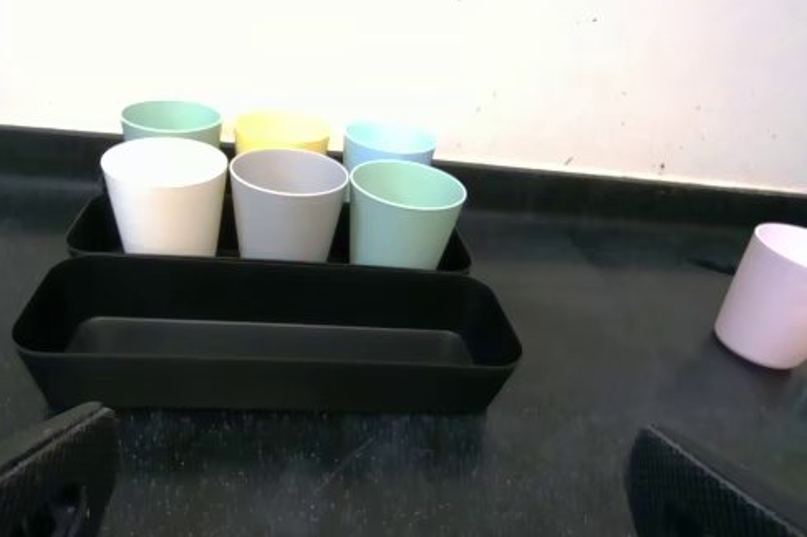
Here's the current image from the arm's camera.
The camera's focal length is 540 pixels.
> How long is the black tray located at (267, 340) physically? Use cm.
26.0 cm
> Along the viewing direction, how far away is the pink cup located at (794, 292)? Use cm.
34.0 cm
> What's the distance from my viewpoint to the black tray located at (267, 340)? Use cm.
33.2 cm
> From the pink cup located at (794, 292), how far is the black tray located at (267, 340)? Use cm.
33.6 cm
